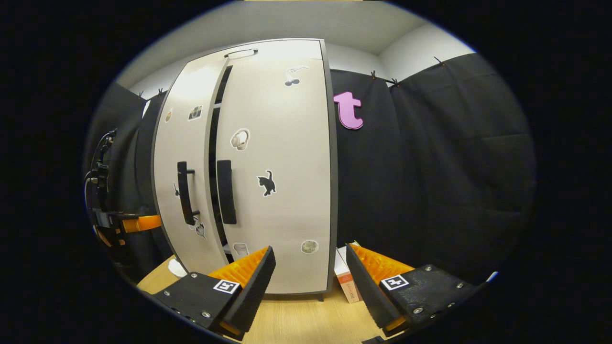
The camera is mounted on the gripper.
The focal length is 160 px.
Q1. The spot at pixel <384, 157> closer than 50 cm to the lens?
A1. No

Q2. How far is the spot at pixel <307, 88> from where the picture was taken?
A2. Around 32 cm

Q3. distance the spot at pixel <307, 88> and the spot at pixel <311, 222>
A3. Around 37 cm

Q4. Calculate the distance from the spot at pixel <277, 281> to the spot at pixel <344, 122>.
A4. Around 94 cm

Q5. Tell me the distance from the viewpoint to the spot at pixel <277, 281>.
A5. Around 34 cm

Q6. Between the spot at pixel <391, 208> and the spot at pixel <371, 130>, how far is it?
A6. Around 59 cm

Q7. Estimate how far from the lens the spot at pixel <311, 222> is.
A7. Around 33 cm

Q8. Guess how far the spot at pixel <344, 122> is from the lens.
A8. Around 86 cm

